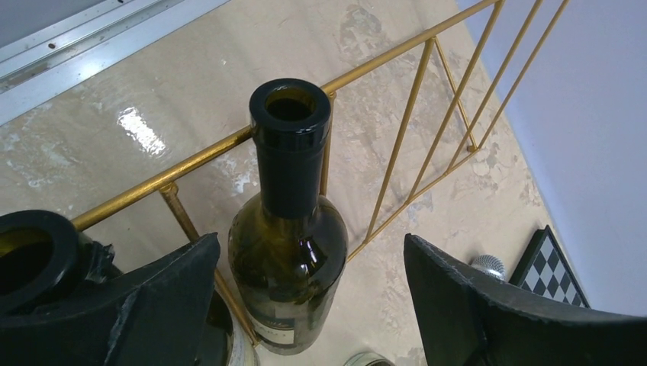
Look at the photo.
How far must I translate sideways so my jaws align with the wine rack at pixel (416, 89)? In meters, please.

For the wine rack at pixel (416, 89): 0.07 meters right.

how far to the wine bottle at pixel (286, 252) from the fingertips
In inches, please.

1 inch from the fingertips.

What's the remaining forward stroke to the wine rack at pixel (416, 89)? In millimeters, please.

I'd say 118 millimeters.

